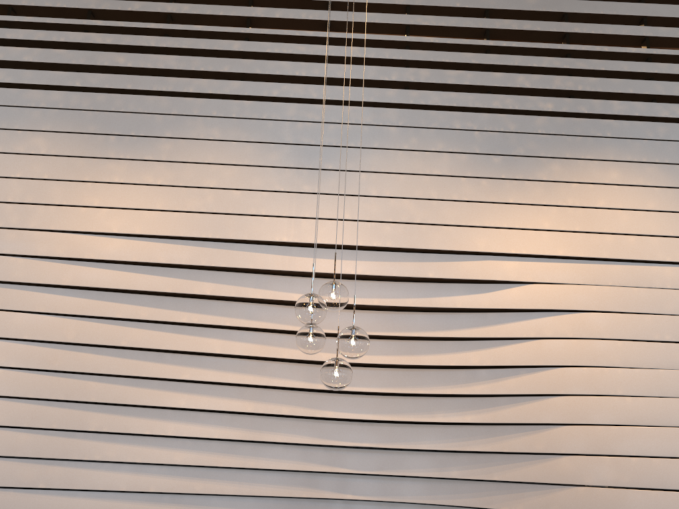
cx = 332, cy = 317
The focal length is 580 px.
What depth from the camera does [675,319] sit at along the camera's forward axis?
371cm

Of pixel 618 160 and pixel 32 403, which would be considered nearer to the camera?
pixel 32 403

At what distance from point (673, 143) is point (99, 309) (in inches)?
159

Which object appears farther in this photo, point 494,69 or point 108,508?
point 494,69

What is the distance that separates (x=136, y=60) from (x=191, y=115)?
59 cm

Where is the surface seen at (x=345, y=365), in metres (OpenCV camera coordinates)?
(0.06, 0.24, 2.95)

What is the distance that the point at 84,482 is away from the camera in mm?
3686

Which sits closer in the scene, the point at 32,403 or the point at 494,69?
the point at 32,403

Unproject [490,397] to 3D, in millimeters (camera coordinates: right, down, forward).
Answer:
(1038, 529, 3848)

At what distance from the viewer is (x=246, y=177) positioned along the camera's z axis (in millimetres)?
3925

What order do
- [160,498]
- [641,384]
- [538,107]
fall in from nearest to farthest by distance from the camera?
1. [641,384]
2. [160,498]
3. [538,107]

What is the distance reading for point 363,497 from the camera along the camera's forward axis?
414 centimetres

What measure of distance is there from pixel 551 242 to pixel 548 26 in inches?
68.9

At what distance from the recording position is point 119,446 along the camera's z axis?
12.3 ft

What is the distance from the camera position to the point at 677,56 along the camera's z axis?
428 cm

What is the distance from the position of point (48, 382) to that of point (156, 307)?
32.0 inches

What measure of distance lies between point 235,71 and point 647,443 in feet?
11.8

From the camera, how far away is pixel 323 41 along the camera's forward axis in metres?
4.31

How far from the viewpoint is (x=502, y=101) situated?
411 centimetres

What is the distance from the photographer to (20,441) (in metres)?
3.61

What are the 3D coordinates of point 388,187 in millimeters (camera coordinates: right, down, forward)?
(377, -871, 3922)

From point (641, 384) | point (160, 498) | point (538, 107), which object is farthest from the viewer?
point (538, 107)

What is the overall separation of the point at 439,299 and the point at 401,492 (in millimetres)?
1392
